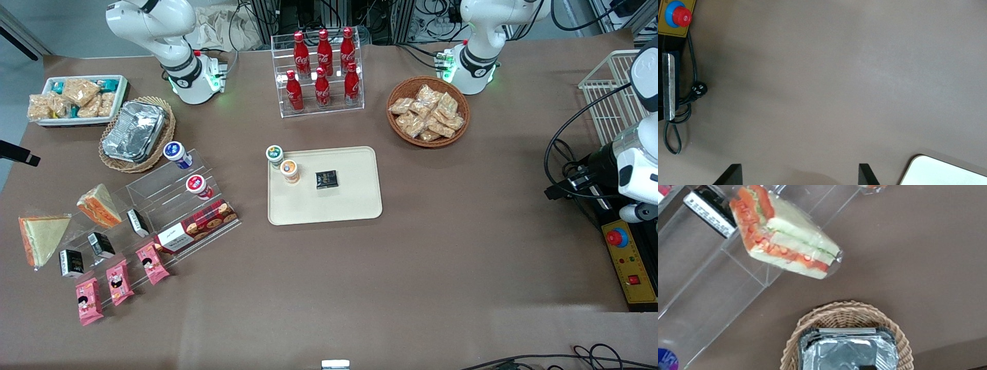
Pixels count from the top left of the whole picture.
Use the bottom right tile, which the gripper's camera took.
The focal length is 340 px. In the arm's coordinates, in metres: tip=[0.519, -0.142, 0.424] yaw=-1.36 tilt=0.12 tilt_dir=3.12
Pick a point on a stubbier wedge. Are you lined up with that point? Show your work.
Stubbier wedge: at (781, 231)
Going straight down, the gripper lands at: (781, 257)
Offset right in the image: about 0.000 m
Offset up in the image: about 0.031 m
Image right, in the arm's axes = (cos(yaw), sin(yaw)) = (cos(-1.36), sin(-1.36)) = (0.209, -0.978)
Image up, in the arm's axes = (-sin(yaw), cos(yaw)) = (0.978, 0.209)
Move = offset right * image right + offset up * image up = 0.000 * (0.209, -0.978) + 0.031 * (0.978, 0.209) = (0.030, 0.006) m
Target = tip + move = (0.519, -0.142) + (0.030, 0.006) = (0.549, -0.136) m
Length of the move = sqrt(0.030^2 + 0.006^2) = 0.031 m
Lined up (within 0.02 m)? 0.031 >= 0.02, so no
